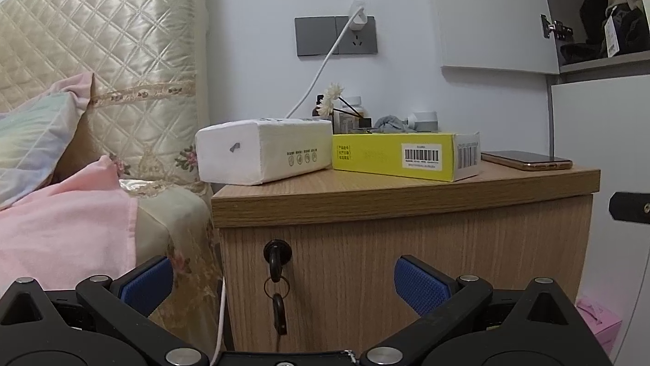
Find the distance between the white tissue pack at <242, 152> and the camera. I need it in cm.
Approx. 31.1 centimetres
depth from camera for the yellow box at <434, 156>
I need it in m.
Approx. 0.274 metres
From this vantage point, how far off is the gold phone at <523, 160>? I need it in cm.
Approx. 29.6 centimetres
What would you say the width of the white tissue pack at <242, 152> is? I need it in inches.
Approx. 2.2 inches
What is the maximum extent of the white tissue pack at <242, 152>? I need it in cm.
Approx. 15.2 centimetres
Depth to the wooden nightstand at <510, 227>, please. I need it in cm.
Approx. 27.3 centimetres
